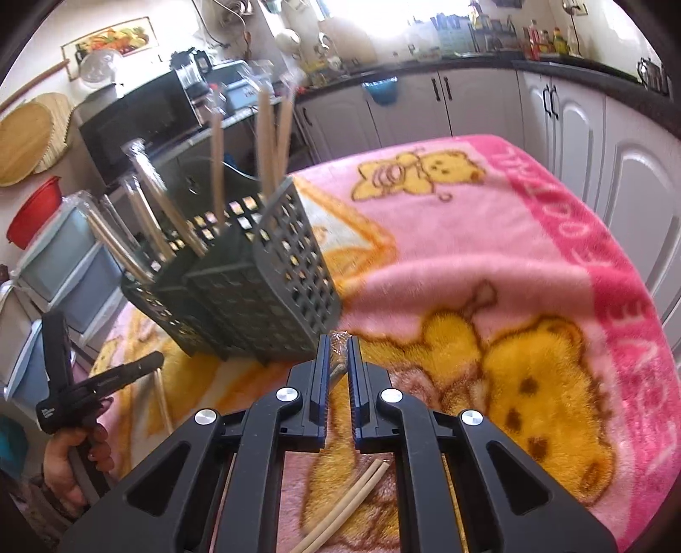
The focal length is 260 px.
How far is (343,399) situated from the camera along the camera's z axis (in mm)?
167

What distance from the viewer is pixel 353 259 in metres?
0.271

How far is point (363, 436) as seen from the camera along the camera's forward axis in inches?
2.55

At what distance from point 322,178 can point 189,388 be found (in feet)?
1.360

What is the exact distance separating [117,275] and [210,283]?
2.714 ft

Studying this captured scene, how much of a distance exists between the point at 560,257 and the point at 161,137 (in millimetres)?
1009

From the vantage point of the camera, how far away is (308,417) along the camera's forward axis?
0.071m

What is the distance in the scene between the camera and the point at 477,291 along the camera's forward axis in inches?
7.25

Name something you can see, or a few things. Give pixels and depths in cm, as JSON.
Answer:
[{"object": "blanket", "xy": [489, 254], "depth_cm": 20.2}, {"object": "dark green perforated utensil basket", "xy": [264, 289], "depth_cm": 13.8}, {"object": "black microwave", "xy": [140, 118], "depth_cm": 54.0}, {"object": "pale stick", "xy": [163, 400], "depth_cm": 20.9}]

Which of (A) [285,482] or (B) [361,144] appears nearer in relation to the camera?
(A) [285,482]

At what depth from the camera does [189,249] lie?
198 millimetres

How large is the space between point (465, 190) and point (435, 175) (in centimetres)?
6.7

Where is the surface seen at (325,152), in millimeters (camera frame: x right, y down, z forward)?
(-94, -770, 1503)

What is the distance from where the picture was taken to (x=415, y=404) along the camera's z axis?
0.072 meters

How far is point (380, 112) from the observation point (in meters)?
1.189

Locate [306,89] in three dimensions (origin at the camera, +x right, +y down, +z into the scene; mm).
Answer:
(-191, -1069, 1208)

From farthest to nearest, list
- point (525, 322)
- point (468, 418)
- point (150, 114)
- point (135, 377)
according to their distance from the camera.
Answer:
point (150, 114) > point (135, 377) > point (525, 322) > point (468, 418)

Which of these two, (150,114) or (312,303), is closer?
(312,303)
